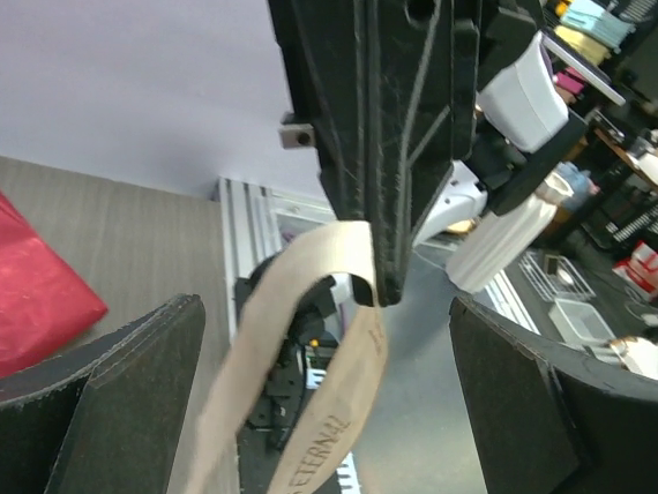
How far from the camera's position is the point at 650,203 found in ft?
10.710

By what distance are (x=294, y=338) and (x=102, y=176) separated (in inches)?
16.82

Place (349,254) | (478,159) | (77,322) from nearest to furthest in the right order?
1. (349,254)
2. (77,322)
3. (478,159)

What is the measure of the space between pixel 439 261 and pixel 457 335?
29.02 inches

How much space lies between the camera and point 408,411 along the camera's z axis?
0.574 meters

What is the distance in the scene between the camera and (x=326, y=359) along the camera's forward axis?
576mm

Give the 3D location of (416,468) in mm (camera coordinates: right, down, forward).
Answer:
(101, 257, 521)

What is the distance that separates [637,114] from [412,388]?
13.178 ft

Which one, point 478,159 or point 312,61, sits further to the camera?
point 478,159

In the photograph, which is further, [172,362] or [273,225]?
[273,225]

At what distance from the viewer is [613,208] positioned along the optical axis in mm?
3470

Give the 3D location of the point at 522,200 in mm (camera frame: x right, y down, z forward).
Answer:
(212, -51, 493)

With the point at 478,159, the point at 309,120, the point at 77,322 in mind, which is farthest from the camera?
the point at 478,159

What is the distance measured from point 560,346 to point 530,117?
35.3 cm

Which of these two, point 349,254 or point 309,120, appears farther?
point 309,120

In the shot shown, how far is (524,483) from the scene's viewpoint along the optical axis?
0.093 m

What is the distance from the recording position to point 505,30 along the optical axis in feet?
0.806

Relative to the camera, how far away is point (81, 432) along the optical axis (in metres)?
0.078

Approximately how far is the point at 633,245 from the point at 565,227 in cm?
53.9

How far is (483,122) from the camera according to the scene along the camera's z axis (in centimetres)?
47.5

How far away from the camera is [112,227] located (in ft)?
1.872

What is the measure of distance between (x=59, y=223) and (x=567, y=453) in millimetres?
590

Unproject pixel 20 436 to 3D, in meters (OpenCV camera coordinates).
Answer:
(-0.043, 0.026, 0.063)
